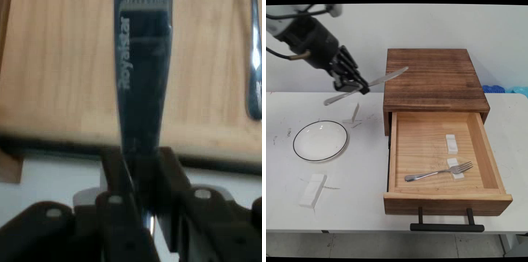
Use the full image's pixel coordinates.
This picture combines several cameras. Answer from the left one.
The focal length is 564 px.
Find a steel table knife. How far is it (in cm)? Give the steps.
Pixel: (140, 41)
Opposite edges: (114, 35), (171, 35)
Span in pixels = 171 − 114 = 57 px
Real span ≈ 1.7 cm
Distance from the camera = focal length × real span / span in pixels = 564 × 1.7 / 57 = 16.8 cm
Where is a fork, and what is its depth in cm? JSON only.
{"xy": [254, 4], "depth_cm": 48.0}
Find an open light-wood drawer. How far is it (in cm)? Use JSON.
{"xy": [53, 79], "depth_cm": 49.1}
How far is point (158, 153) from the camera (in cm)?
19.1
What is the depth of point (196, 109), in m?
0.471
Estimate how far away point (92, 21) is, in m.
0.498
